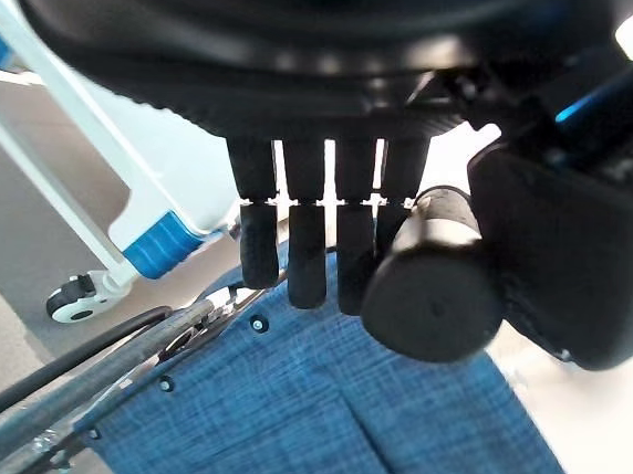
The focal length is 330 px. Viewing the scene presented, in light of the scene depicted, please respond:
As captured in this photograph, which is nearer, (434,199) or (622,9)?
(622,9)

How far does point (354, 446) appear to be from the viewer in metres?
0.20

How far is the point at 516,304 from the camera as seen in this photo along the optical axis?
69mm

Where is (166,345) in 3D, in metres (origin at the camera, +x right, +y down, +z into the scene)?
(-0.091, 0.066, 0.208)

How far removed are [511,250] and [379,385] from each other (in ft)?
0.39

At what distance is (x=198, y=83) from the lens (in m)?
0.07

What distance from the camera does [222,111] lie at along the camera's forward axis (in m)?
0.07

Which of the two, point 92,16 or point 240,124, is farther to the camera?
point 240,124

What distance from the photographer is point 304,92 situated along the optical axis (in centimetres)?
6.7

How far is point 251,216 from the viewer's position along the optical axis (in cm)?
11.0

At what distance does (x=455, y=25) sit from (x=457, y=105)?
19 millimetres

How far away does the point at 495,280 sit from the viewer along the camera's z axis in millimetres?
69

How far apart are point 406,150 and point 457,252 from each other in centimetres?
4.0

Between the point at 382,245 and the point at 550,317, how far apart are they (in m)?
0.05

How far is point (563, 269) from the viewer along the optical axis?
0.06m

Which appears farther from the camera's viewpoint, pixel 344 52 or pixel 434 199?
pixel 434 199

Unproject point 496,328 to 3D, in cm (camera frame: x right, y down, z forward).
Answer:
(4.0, 2.1, 7.2)
